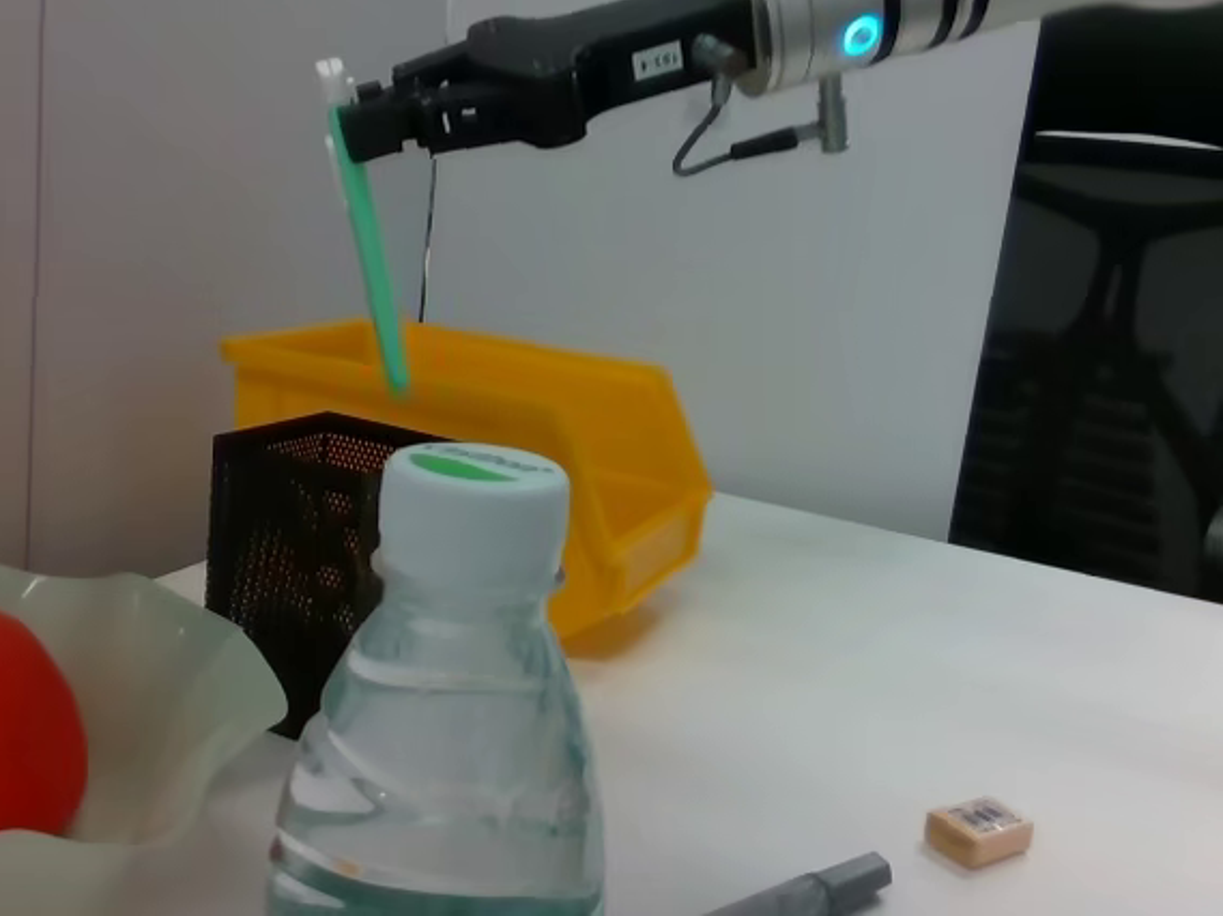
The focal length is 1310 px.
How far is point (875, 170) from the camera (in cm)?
86.9
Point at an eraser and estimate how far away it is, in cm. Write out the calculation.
Position in the image: (981, 831)
Opposite edges: (931, 845), (1027, 821)
Size in the image = sqrt((1027 - 931)**2 + (845 - 821)**2) = 99 px
Real size ~ 3.5 cm
Depth = focal length * real size / size in the image = 1310 * 3.5 / 99 = 46.3 cm
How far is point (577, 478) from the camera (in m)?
0.557
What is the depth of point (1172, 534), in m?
1.575
